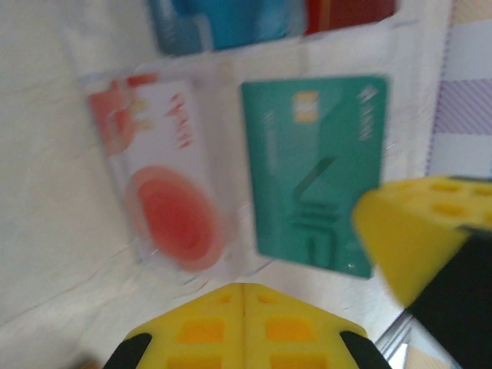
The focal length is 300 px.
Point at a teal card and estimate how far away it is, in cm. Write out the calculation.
Location: (315, 200)
Edges: (314, 78), (314, 266)
Size in pixels = 266 − 78 = 188 px
True size ≈ 8.2 cm
Depth = focal length × true size / size in pixels = 300 × 8.2 / 188 = 13.1 cm
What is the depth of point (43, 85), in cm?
11.8
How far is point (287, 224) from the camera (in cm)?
13.8
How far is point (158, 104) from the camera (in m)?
0.111
